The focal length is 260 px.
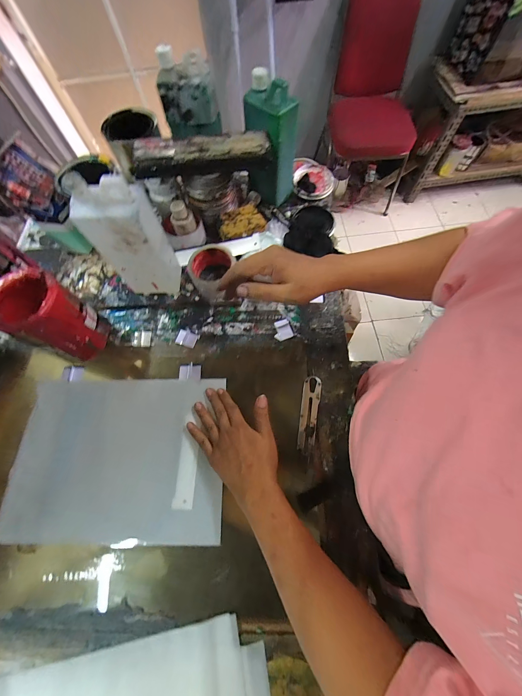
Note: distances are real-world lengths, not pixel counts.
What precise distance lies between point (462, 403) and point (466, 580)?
0.131m

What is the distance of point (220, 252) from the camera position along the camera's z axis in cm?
51.6

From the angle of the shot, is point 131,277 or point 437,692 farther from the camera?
point 131,277

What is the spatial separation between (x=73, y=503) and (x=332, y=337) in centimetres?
50.5

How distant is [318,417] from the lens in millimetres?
442

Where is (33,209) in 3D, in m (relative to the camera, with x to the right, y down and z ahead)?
(-0.411, -0.249, 0.467)

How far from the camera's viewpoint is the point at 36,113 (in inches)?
56.23

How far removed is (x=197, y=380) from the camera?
1.555ft

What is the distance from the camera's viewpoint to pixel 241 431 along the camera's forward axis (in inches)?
15.33

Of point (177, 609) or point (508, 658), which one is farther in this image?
point (177, 609)

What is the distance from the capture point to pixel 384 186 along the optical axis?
1700 mm

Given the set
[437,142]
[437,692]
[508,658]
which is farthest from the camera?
[437,142]

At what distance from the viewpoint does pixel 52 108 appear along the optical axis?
58.28 inches

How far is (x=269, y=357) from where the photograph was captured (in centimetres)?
49.1

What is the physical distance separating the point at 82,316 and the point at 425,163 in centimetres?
203.5

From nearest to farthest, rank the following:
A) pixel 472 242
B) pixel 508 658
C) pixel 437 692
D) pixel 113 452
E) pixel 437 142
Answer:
pixel 508 658 → pixel 437 692 → pixel 472 242 → pixel 113 452 → pixel 437 142

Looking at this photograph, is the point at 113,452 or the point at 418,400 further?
the point at 113,452

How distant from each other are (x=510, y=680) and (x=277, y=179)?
740mm

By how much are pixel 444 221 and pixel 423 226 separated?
13.5 centimetres

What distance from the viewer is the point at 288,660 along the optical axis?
33.5 cm

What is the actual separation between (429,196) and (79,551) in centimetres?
229.8

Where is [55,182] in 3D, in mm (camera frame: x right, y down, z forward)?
(-376, -302, 472)

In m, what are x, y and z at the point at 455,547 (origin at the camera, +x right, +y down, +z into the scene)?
(0.156, 0.160, 0.207)
